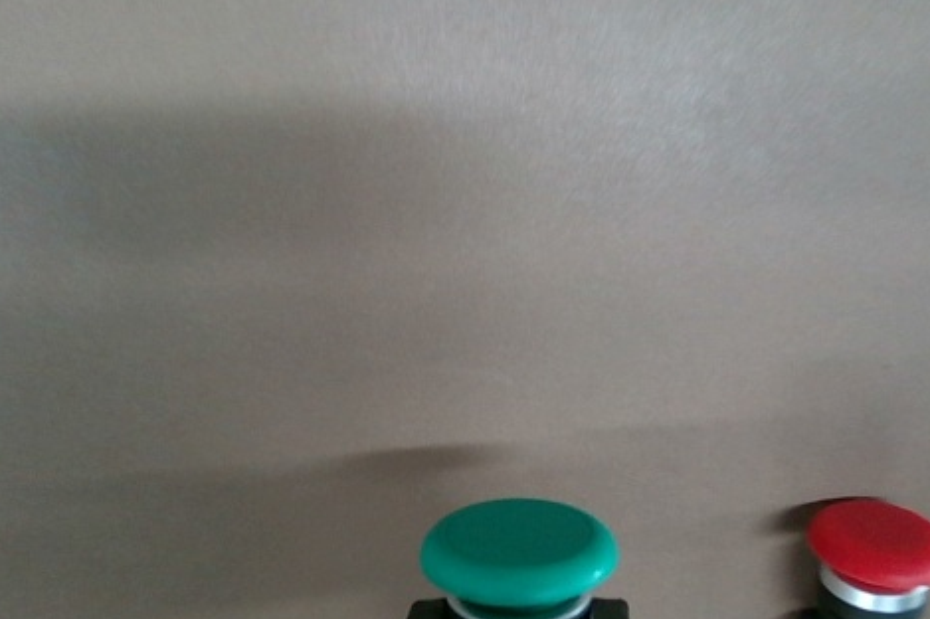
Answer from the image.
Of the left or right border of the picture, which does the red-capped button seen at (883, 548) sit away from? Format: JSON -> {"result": "left"}
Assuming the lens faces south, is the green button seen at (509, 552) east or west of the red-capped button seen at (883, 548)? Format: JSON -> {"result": "east"}
